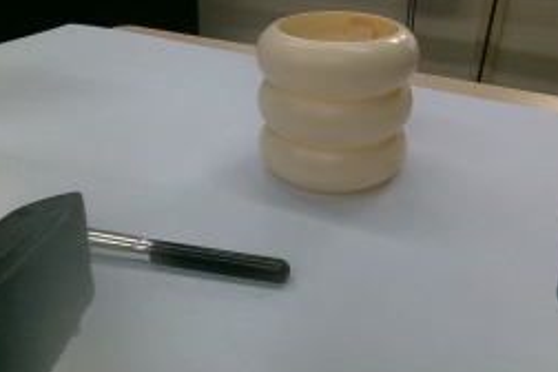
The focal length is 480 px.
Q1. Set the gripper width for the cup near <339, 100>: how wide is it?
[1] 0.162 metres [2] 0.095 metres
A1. 2

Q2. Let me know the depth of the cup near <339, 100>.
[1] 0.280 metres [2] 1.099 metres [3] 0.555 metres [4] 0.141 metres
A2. 1

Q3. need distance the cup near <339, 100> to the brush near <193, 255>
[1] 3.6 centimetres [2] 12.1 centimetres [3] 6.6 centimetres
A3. 2

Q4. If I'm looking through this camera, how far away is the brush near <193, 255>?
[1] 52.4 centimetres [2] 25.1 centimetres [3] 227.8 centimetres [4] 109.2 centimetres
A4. 2

